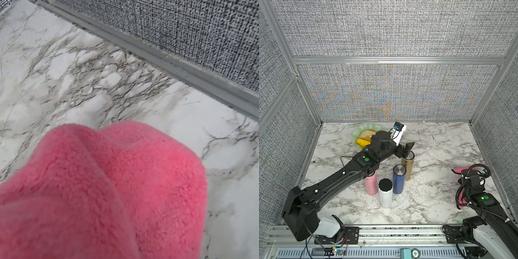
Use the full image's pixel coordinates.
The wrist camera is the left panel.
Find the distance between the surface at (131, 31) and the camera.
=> 0.393 metres
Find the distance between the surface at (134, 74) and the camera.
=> 0.290 metres
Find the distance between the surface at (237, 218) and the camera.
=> 0.191 metres
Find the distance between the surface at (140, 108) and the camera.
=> 0.262 metres
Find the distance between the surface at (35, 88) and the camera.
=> 0.307 metres
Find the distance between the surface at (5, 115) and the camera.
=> 0.288 metres
